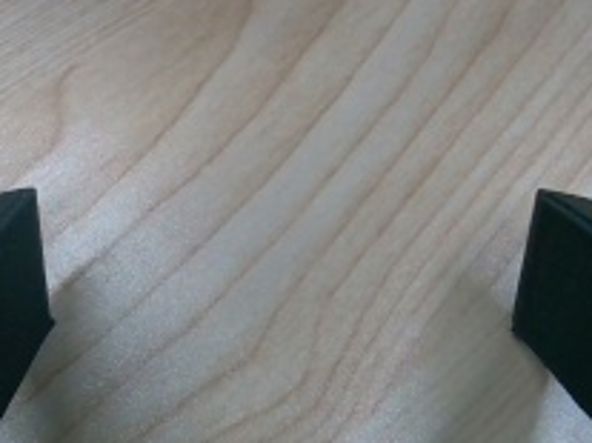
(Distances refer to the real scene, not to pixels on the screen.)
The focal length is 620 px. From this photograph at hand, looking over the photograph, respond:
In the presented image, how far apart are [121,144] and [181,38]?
1.10 inches

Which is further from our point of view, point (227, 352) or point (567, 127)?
point (567, 127)

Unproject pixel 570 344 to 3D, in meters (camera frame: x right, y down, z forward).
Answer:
(0.035, 0.016, 0.084)

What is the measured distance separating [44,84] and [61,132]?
12 mm

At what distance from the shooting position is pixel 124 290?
0.332 feet

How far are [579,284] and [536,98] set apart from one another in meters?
0.057

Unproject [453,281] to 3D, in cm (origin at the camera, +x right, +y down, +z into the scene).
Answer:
(2.6, 1.0, 10.8)

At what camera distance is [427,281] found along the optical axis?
0.351ft

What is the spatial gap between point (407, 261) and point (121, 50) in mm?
70

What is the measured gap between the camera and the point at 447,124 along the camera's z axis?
12.2cm

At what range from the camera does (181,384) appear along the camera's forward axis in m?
0.096

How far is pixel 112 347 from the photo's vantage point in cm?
9.7

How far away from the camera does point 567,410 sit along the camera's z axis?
100 millimetres

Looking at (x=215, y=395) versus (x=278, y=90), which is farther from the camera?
(x=278, y=90)

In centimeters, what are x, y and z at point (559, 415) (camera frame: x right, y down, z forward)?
(4.0, 3.0, 9.9)

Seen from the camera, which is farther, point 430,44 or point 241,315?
point 430,44

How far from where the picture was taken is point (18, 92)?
117mm

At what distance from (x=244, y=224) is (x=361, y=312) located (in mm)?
25

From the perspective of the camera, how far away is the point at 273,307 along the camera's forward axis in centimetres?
10.3

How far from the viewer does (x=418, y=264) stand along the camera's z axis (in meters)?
0.108

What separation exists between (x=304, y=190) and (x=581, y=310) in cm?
4.9
